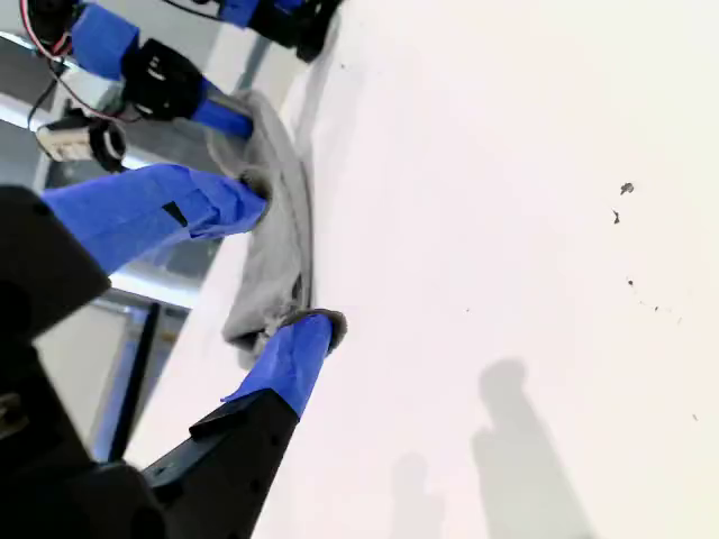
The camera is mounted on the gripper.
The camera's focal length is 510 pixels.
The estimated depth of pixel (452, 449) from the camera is 18.0 cm.
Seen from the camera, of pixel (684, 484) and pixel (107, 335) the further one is pixel (107, 335).
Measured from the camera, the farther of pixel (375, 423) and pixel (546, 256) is pixel (375, 423).
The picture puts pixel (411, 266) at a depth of 24.7 cm.
